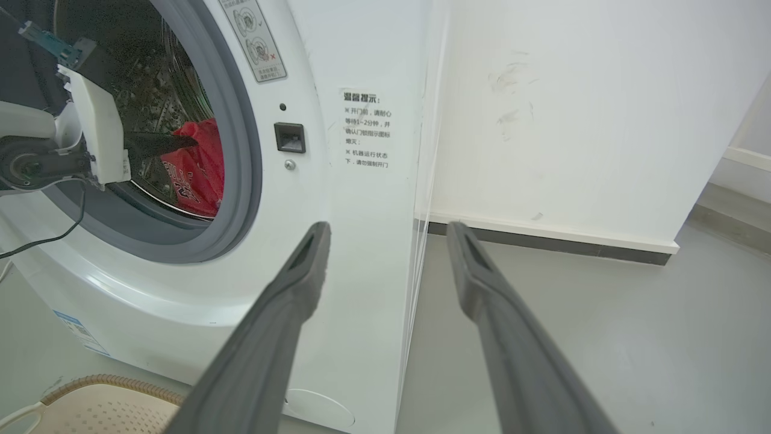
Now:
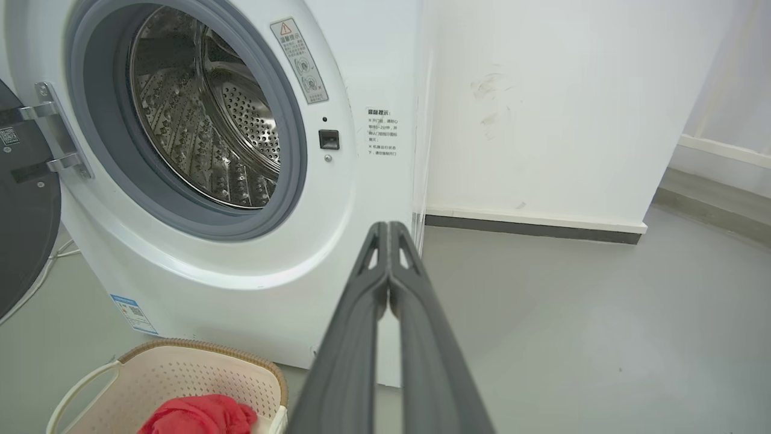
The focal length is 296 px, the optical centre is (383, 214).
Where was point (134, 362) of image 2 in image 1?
[62, 403]
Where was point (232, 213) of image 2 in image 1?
[185, 225]
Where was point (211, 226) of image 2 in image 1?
[149, 244]
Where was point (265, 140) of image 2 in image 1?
hidden
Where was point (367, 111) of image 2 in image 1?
[343, 95]
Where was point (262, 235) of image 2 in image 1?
[214, 259]
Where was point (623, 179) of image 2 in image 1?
[658, 192]
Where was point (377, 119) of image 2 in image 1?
[359, 109]
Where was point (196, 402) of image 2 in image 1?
out of view
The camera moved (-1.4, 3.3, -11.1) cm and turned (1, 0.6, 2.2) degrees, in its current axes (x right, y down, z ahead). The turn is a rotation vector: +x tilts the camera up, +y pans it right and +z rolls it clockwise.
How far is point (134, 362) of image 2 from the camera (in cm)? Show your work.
Match in image 1: (62, 403)
Lens distortion: too large to triangulate
Estimated depth ≈ 47.1 cm
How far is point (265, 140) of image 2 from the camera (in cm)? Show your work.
Match in image 1: hidden, so can't triangulate
Estimated depth ≈ 76.3 cm
